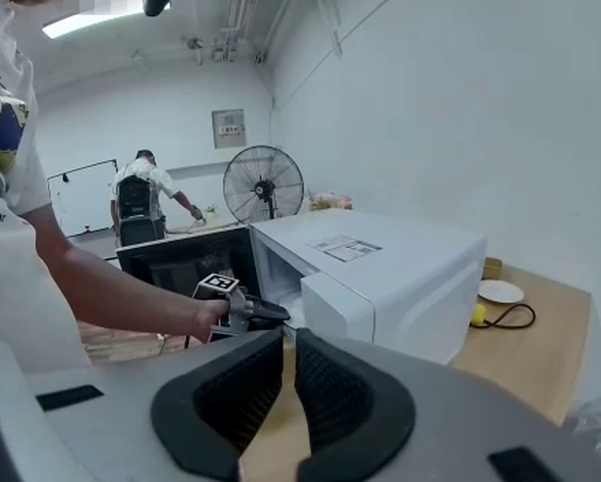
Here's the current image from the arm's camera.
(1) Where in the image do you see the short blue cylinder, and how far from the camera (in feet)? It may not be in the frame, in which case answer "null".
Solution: null
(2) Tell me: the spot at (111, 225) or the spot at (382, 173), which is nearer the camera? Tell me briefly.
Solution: Closer: the spot at (382, 173)
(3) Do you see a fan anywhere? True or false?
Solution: True
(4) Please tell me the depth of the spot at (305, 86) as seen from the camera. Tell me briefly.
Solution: About 5.6 ft from the camera.
